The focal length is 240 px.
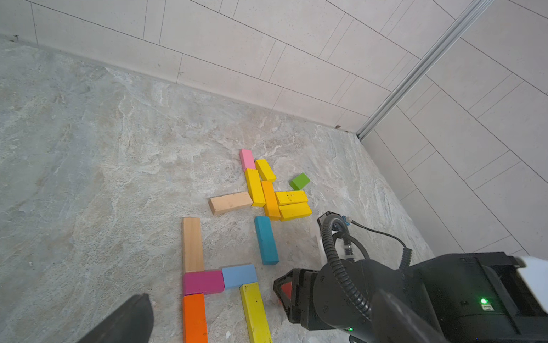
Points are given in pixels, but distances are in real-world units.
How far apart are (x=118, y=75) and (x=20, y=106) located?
0.20 m

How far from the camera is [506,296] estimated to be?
0.20 m

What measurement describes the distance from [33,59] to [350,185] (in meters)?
0.80

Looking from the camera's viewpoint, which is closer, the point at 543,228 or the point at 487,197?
the point at 543,228

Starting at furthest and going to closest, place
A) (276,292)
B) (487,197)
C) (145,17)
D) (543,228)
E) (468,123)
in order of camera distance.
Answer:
1. (468,123)
2. (487,197)
3. (543,228)
4. (145,17)
5. (276,292)

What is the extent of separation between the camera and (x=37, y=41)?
483mm

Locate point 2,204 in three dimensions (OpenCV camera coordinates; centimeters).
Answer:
(-35.2, 3.9, 29.0)

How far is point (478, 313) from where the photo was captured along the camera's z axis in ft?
0.63

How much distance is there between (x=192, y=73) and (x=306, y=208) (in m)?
0.45

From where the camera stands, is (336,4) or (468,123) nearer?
(336,4)

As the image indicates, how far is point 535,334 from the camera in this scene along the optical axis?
178 millimetres

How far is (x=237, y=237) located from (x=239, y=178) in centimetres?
13.1

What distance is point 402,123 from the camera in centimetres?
92.0

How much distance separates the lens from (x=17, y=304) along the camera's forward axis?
24.7cm

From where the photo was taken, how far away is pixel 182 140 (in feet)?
1.66

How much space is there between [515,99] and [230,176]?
2.597 feet

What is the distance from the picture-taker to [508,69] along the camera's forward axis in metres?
0.69

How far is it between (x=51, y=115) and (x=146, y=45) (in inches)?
10.31

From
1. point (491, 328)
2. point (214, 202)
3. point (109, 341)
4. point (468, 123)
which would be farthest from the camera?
point (468, 123)

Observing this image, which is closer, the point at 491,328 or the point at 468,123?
the point at 491,328

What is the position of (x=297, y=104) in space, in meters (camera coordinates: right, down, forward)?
(0.078, -0.218, 0.837)

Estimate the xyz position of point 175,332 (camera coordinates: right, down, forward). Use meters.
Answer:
(-0.128, 0.194, 0.305)

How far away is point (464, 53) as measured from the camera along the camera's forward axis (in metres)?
0.78
